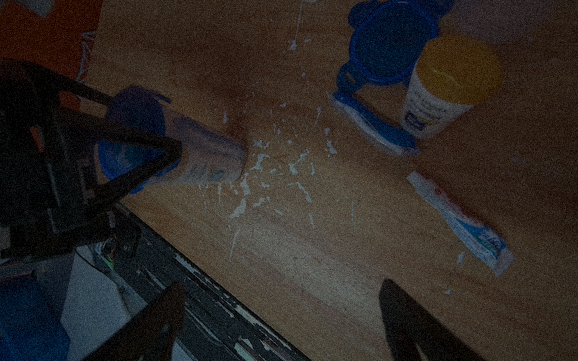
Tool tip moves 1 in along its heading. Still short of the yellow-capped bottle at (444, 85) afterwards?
Yes

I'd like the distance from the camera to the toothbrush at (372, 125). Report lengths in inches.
9

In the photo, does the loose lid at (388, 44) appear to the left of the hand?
No

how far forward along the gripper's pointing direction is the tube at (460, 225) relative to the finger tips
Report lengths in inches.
3

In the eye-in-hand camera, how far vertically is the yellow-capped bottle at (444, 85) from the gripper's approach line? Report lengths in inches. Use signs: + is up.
+3

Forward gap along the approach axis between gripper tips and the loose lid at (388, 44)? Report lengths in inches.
8

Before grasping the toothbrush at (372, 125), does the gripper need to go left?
No

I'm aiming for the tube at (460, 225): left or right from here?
right

